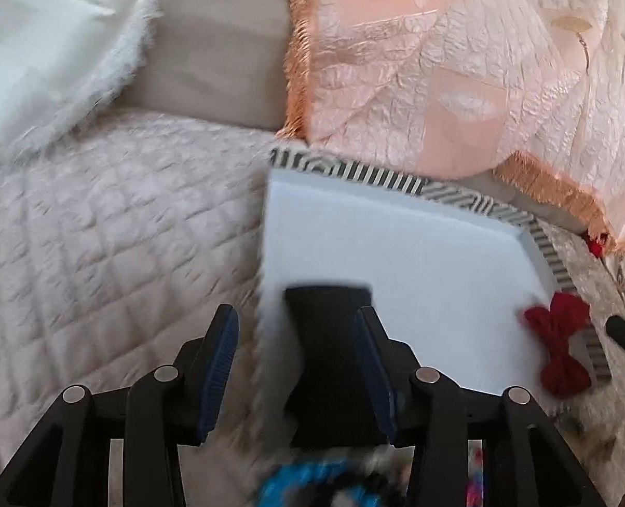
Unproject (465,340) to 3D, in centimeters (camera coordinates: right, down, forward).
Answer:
(11.8, 6.8, 22.1)

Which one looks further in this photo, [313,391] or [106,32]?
[106,32]

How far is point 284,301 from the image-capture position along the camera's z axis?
0.197m

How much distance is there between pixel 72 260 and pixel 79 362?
0.077 meters

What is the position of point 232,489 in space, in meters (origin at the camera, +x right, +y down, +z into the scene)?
(-0.037, 0.117, 0.123)

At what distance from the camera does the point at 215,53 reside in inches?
12.51

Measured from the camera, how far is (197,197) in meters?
0.251

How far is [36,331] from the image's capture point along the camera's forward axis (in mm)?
136

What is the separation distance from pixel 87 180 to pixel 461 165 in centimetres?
40.8

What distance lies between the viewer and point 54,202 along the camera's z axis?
0.199 m

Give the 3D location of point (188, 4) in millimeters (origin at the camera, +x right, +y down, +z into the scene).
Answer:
(-141, -291, 269)

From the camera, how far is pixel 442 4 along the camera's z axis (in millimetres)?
259

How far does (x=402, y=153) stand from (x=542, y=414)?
34.4cm

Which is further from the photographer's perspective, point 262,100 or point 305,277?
point 262,100

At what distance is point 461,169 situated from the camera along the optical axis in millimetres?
361

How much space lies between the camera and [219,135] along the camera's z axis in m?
0.342

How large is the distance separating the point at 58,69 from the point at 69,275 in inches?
7.28

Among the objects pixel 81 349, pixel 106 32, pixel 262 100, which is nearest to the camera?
pixel 81 349

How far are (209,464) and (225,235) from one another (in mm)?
159

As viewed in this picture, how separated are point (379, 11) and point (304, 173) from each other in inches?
7.73

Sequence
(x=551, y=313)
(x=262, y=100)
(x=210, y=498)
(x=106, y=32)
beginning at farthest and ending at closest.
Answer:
(x=262, y=100)
(x=551, y=313)
(x=106, y=32)
(x=210, y=498)

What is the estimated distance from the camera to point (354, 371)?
0.148m

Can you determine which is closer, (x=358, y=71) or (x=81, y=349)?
(x=81, y=349)
